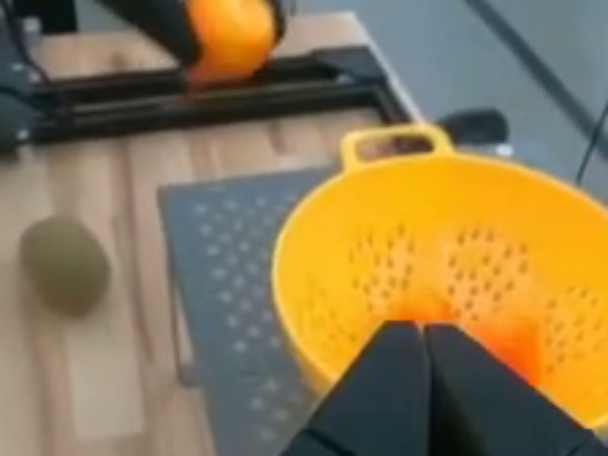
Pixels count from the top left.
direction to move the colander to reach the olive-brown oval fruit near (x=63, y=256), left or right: left
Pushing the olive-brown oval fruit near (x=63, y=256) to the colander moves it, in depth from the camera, closer
